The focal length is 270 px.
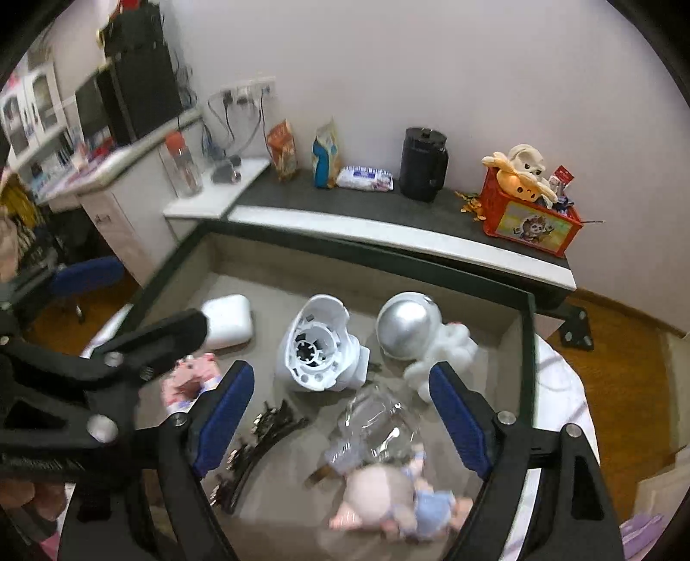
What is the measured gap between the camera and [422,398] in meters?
0.155

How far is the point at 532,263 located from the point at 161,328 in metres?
0.879

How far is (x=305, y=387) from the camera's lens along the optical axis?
0.136 metres

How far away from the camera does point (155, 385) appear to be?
6.91 inches

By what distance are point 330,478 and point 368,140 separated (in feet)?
3.134

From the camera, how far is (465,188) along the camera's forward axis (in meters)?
0.855

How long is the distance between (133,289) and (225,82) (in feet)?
3.860

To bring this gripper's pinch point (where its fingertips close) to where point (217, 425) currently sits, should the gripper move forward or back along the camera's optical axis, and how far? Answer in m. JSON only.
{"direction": "back", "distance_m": 0.056}

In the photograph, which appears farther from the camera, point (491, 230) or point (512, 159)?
point (491, 230)

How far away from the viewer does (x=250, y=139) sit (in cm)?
89.7

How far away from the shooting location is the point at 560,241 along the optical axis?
24.74 inches

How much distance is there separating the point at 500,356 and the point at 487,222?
70.4cm

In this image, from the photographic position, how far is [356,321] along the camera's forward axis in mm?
207

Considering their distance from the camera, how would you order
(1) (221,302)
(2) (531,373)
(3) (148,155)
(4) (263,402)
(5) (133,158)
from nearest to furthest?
(2) (531,373) < (4) (263,402) < (1) (221,302) < (5) (133,158) < (3) (148,155)

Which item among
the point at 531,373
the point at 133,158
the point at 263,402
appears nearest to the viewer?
the point at 531,373

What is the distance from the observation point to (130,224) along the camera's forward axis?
679mm

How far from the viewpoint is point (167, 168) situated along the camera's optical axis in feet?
2.484

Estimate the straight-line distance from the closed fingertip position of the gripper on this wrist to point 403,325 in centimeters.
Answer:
5.5

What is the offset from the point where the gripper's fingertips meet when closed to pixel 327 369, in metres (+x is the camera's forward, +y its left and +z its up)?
(0.013, 0.008, -0.004)

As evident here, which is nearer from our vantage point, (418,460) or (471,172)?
(418,460)

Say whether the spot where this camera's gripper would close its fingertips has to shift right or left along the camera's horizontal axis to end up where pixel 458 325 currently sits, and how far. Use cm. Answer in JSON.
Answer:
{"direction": "right", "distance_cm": 7.1}

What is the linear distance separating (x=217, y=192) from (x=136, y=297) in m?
0.823

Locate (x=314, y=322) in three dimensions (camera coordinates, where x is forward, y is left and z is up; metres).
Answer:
(0.153, 0.015, -0.016)

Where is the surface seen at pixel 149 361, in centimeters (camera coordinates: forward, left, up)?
(6.8, 6.1, -2.1)

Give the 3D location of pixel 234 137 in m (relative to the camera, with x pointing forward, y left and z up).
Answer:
(0.897, 0.435, 0.653)

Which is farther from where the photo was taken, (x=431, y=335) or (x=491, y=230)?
(x=491, y=230)

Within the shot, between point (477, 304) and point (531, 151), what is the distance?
66.0cm
